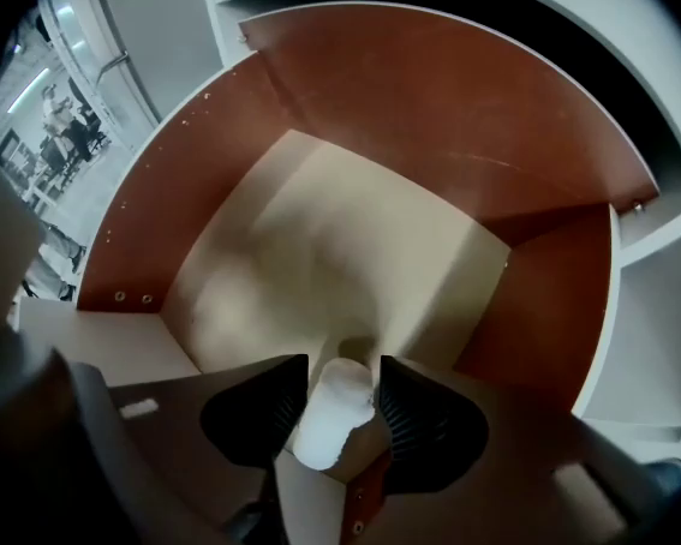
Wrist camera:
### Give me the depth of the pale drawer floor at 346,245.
It's about 14.5 cm away.

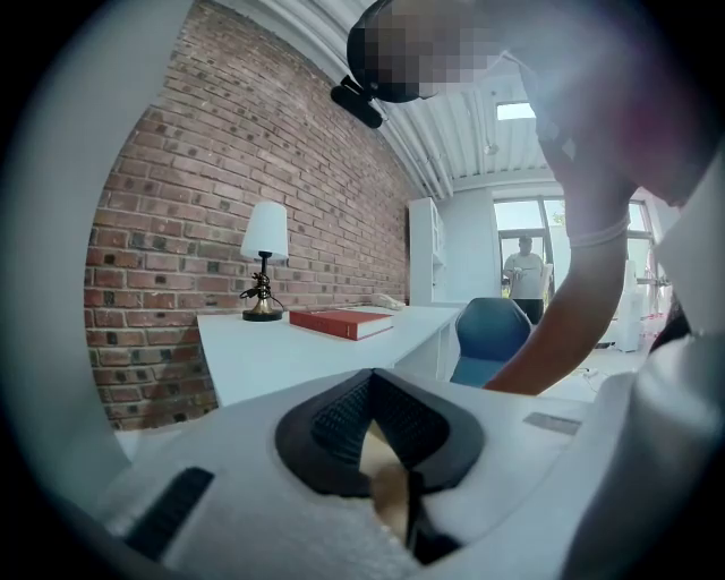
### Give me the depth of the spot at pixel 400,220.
It's about 183.7 cm away.

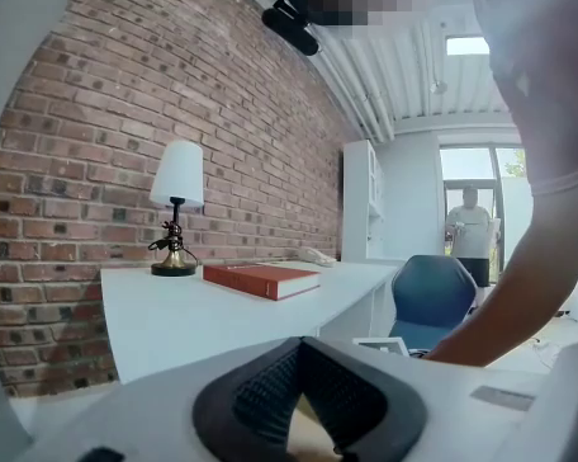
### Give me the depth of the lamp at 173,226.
It's about 52.4 cm away.

